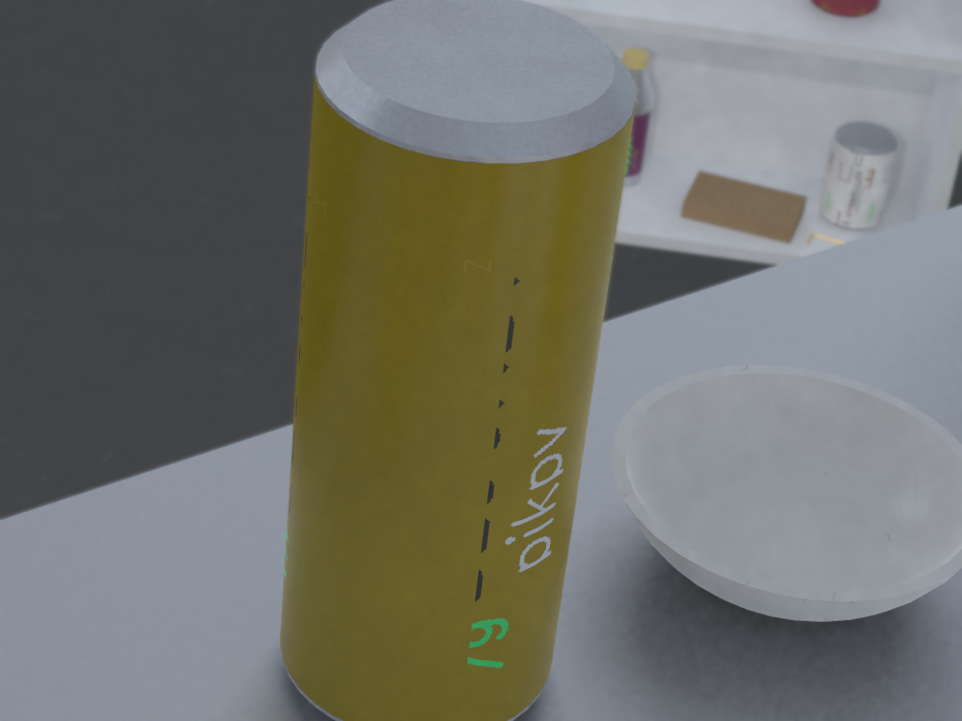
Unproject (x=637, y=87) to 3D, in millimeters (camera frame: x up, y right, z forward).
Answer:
(318, 182, 2769)

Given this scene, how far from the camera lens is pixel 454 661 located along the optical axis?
1.416 ft

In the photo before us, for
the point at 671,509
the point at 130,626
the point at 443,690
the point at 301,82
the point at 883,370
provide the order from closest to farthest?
the point at 443,690
the point at 130,626
the point at 671,509
the point at 883,370
the point at 301,82

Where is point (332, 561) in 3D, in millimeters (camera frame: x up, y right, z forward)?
(-36, -27, 426)

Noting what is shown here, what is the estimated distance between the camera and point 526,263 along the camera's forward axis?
1.260ft

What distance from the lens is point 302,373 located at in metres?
0.417

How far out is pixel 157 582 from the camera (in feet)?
1.570

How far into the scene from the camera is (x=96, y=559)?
19.00 inches

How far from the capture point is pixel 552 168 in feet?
1.231

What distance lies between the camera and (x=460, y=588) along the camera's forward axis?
42.2 centimetres

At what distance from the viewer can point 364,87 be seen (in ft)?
1.240

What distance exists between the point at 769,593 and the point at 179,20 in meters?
2.736

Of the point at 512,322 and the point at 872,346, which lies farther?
the point at 872,346

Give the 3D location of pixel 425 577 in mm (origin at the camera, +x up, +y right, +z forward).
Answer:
(-38, -10, 419)

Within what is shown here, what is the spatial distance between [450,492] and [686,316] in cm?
18.0

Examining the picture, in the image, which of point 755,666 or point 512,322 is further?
point 755,666

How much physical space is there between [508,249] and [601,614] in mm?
125

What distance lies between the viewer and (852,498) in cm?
51.6

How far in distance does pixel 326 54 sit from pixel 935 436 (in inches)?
7.23

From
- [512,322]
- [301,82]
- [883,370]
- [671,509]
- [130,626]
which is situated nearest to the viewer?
[512,322]

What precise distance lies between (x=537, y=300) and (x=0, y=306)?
2215 millimetres

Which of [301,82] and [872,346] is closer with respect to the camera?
[872,346]

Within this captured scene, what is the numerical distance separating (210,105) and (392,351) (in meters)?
2.584
